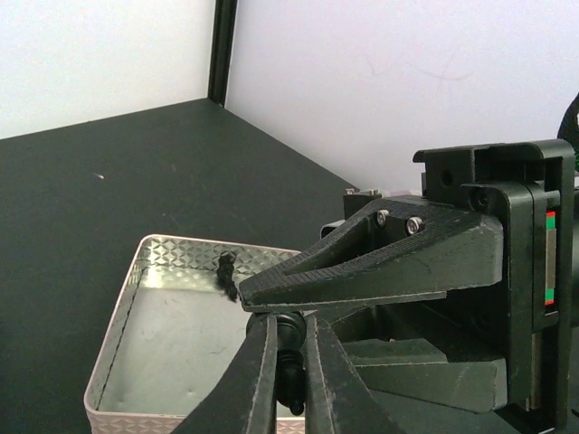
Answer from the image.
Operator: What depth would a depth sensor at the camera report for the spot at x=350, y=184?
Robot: 23.9in
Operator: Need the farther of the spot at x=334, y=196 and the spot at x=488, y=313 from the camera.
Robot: The spot at x=334, y=196
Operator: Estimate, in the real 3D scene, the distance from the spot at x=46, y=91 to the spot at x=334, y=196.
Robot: 18.2in
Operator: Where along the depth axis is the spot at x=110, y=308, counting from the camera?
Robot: 13.1in
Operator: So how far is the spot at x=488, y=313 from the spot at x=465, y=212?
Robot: 1.3in
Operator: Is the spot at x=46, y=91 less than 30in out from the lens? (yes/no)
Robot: Yes
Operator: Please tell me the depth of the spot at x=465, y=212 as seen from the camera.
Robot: 4.3in
